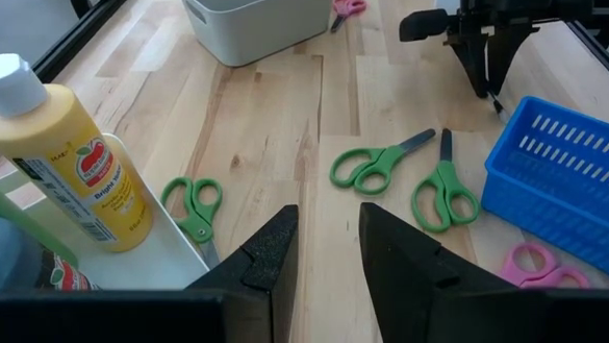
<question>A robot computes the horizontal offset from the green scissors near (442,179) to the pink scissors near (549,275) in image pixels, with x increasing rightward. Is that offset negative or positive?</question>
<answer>positive</answer>
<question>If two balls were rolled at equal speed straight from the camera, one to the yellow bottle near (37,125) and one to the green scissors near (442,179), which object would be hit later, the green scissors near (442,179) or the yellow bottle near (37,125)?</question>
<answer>the green scissors</answer>
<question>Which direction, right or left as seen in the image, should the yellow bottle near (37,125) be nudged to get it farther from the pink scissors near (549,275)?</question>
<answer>left</answer>
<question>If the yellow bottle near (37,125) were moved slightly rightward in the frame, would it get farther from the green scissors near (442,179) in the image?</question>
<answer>no</answer>
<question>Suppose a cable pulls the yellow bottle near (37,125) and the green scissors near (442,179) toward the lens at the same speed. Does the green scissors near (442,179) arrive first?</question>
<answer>no</answer>
